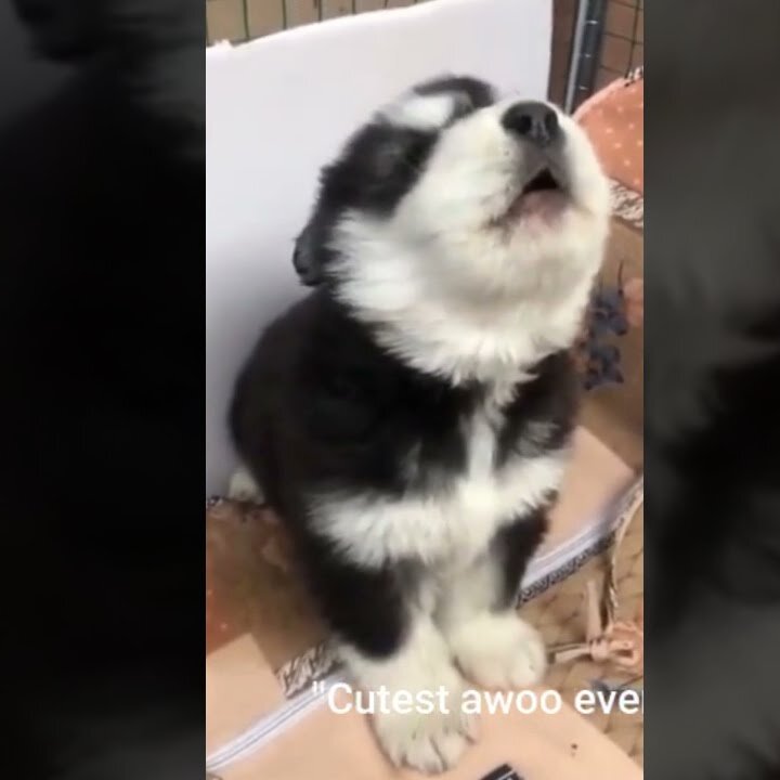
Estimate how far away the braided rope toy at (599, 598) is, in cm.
49.4
